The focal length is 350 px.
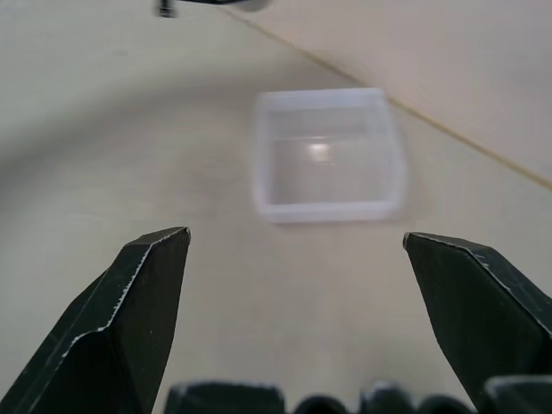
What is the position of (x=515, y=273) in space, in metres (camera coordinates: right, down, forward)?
(0.047, 0.013, 0.069)

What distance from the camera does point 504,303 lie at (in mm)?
65

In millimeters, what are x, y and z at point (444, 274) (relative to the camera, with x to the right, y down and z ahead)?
(40, 16, 83)

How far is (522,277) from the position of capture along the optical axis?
0.222 feet

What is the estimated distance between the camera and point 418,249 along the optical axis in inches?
3.78

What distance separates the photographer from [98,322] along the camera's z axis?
57mm

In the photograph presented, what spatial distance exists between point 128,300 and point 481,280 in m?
0.068

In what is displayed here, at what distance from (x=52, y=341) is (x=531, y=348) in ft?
0.259

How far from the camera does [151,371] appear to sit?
0.230 feet

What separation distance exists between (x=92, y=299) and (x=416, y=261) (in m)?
0.080

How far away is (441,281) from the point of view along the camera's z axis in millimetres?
85

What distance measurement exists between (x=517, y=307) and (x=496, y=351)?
11 mm

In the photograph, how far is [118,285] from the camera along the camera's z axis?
64 millimetres

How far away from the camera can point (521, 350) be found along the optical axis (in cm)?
6.1

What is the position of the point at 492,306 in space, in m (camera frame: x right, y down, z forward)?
(0.041, 0.019, 0.067)

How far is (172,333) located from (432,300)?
0.066 meters

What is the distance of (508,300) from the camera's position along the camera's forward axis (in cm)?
6.4
